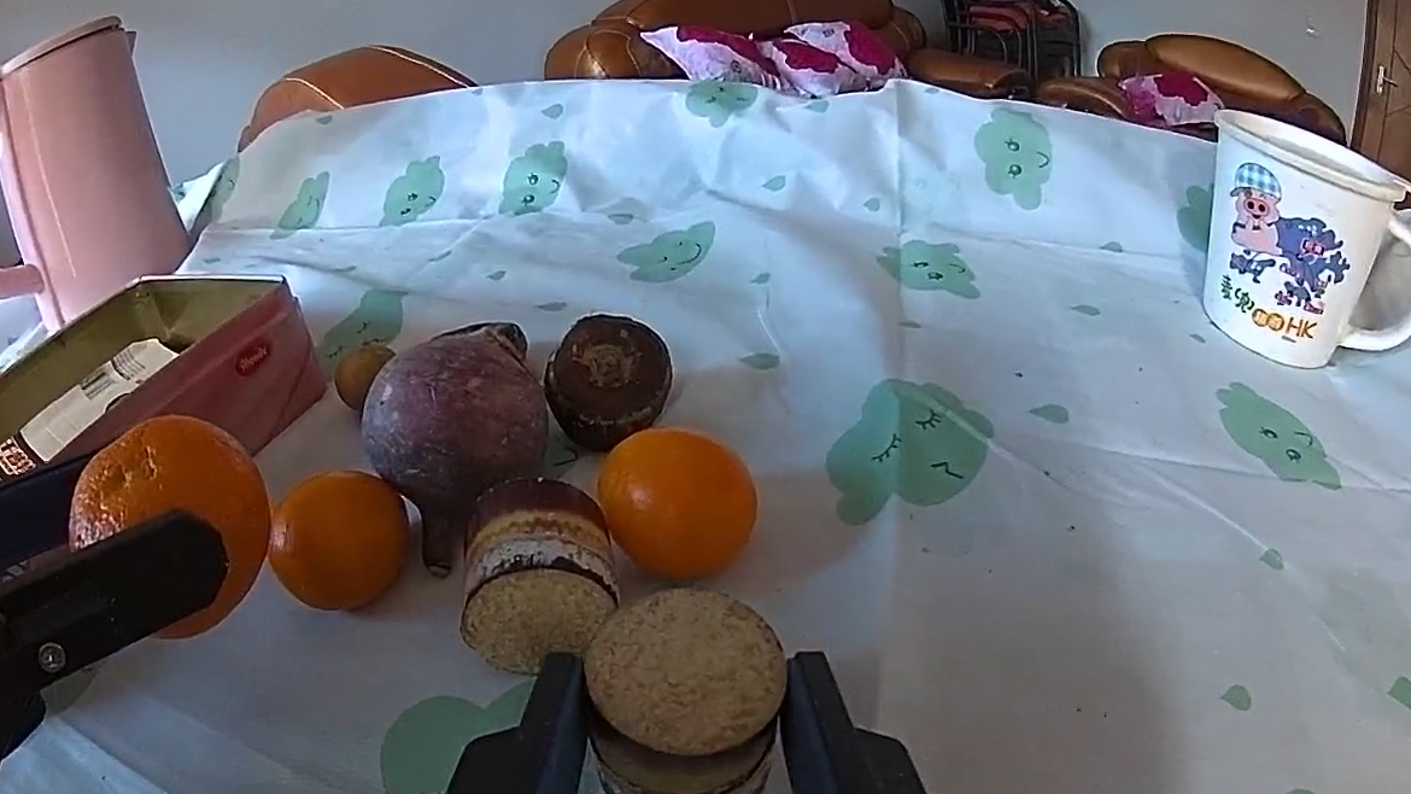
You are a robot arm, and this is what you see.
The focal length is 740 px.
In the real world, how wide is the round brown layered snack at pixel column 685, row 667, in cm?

3.2 cm

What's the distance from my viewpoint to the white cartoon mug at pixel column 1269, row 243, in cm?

22.4 cm

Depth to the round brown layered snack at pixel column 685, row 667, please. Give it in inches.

4.5 in

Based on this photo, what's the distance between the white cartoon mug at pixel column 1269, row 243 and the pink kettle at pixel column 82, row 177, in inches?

27.2 in

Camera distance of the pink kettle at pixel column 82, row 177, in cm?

36.1 cm

